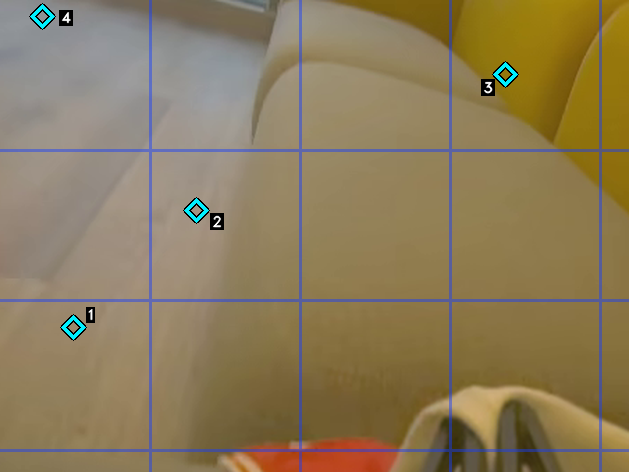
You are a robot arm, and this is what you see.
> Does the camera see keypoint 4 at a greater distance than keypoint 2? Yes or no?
Yes
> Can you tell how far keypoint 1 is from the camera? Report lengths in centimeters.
106 centimetres
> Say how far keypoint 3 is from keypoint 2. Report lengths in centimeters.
90 centimetres
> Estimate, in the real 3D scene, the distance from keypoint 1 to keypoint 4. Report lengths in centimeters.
211 centimetres
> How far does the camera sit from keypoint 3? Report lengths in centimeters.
187 centimetres
